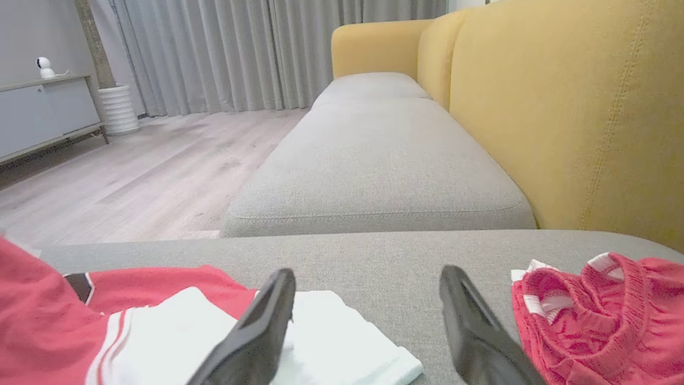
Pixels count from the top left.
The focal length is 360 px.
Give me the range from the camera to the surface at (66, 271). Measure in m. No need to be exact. 0.4 m.
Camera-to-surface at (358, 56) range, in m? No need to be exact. 2.8 m.
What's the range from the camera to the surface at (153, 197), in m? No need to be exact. 1.7 m.
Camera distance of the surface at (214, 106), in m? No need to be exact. 3.9 m.
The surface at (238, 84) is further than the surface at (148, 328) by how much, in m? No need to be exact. 3.6 m.
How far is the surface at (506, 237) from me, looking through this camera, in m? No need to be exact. 0.4 m.
